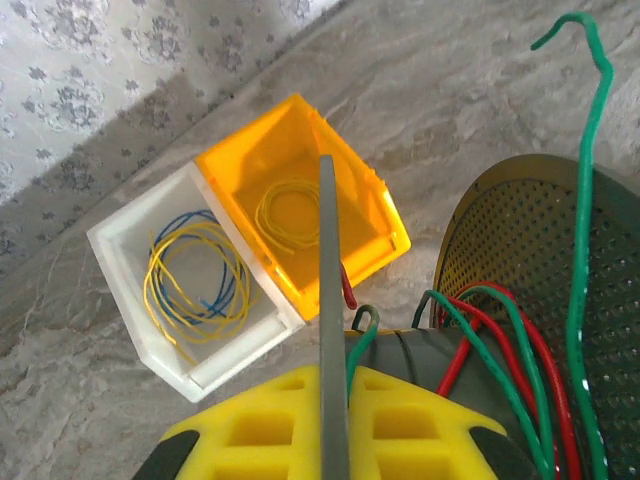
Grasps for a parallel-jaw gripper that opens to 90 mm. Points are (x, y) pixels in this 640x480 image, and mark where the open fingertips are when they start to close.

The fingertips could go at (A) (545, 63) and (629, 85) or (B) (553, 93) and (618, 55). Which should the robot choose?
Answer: A

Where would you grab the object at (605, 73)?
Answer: [[545, 63], [626, 77]]

